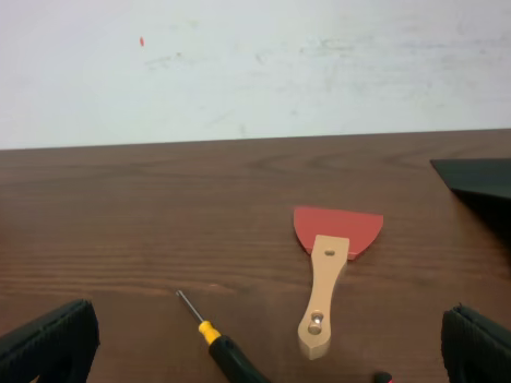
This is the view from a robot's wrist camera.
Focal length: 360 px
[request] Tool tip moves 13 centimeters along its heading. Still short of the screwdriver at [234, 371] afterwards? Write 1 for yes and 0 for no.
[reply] 0
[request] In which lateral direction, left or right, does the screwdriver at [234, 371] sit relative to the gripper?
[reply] Left
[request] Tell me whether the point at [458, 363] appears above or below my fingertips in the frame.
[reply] Below
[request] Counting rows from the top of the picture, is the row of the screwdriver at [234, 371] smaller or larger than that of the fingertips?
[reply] Larger
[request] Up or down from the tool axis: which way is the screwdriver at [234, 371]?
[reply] Down
